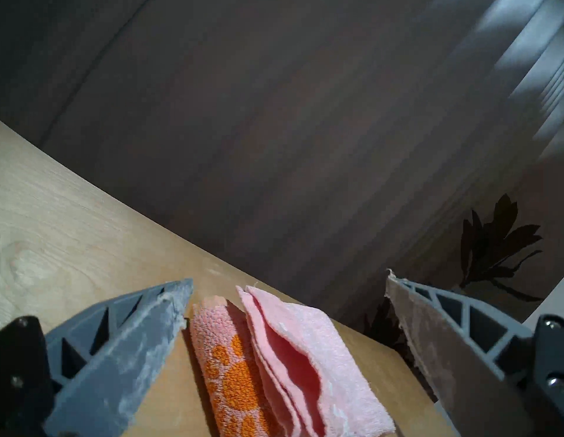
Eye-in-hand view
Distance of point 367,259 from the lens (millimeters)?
1351 millimeters

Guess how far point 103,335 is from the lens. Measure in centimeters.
7.7 centimeters

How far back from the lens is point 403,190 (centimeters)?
121.3 centimeters

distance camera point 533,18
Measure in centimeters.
101.9 centimeters

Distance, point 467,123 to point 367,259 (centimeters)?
77.6 centimeters

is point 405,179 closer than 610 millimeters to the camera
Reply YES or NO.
NO

